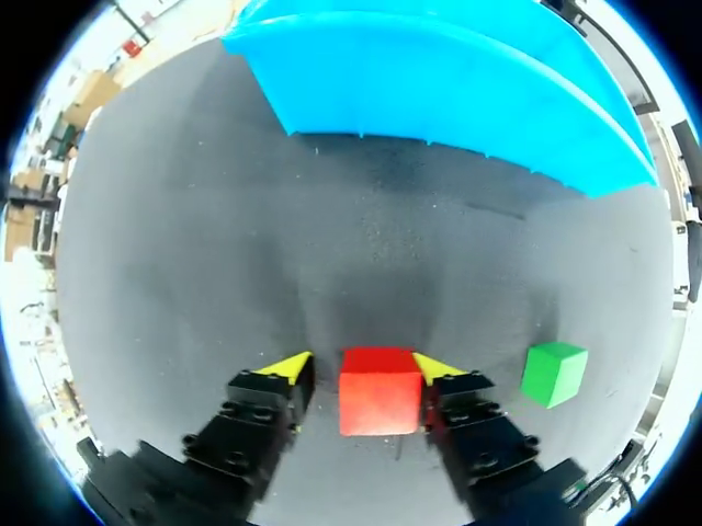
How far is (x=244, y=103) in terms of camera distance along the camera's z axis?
0.328ft

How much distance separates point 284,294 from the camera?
3.92 inches

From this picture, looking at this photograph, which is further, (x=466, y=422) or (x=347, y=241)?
(x=347, y=241)

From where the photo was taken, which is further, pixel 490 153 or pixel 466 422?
pixel 490 153

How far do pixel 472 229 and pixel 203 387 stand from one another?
16.9cm

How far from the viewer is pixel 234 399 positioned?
6.4cm

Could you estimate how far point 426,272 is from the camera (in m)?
0.102

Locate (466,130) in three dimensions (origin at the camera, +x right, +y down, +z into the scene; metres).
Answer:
(0.049, -0.064, 0.086)

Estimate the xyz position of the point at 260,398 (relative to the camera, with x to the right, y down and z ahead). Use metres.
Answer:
(-0.034, 0.044, 0.064)

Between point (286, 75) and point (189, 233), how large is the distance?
3.58 inches

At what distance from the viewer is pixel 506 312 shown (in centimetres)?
10.3

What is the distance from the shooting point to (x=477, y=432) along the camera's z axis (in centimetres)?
4.9

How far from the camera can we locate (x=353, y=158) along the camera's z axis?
101 mm

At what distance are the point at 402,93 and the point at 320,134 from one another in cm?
4.9

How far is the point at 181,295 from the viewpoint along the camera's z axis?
97 millimetres

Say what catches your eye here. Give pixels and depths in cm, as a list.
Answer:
- red cube (378,391): 7.3 cm

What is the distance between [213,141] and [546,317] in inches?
8.72
